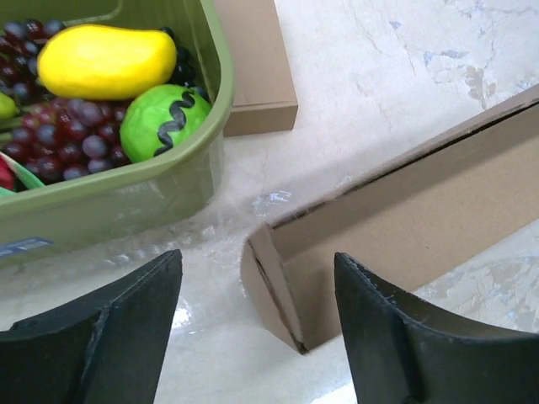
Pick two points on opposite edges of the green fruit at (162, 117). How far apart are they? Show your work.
Real span ≈ 7.2 cm
Edges: (121, 145), (197, 94)
Span in pixels = √((197 − 121)² + (145 − 94)²) = 92 px
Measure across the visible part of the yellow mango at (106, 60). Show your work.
Real span ≈ 6.3 cm
Edges: (103, 99), (109, 27)
Span in pixels = √((109 − 103)² + (99 − 27)²) = 72 px
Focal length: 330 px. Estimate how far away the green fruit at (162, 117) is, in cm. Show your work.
Distance = focal length × real span / span in pixels = 330 × 7.2 / 92 = 25.8 cm
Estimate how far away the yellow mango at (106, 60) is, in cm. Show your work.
Distance = focal length × real span / span in pixels = 330 × 6.3 / 72 = 28.9 cm
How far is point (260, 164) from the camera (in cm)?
38.4
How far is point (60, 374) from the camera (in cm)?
6.4
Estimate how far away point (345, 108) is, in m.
0.421
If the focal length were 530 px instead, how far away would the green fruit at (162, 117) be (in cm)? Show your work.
Distance = focal length × real span / span in pixels = 530 × 7.2 / 92 = 41.5 cm
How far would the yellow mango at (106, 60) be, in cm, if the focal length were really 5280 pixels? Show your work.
Distance = focal length × real span / span in pixels = 5280 × 6.3 / 72 = 462.0 cm
